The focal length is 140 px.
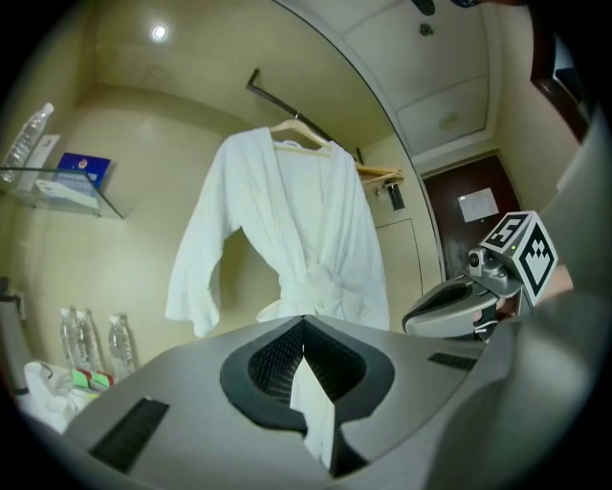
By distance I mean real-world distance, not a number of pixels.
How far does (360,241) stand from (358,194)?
0.156 m

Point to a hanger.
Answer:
[301,135]

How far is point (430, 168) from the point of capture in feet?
3.284

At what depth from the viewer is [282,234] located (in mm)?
326

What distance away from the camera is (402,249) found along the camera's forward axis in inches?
27.08

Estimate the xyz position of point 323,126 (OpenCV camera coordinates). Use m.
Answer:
(0.118, -0.689, 0.720)

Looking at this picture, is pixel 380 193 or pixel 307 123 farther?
pixel 380 193

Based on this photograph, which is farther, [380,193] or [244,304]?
[380,193]

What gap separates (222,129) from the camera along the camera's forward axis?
528 millimetres

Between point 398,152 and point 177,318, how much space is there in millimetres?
1215

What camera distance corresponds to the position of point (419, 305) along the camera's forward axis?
13.9cm

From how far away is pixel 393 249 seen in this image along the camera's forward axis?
0.722m

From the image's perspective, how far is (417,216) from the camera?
0.639 m

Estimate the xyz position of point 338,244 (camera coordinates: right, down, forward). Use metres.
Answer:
(0.087, 0.005, 0.362)

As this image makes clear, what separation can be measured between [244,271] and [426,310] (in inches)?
20.70

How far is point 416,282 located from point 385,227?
0.345m

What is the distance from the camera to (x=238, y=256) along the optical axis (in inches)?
19.90

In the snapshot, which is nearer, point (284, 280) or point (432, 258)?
point (284, 280)
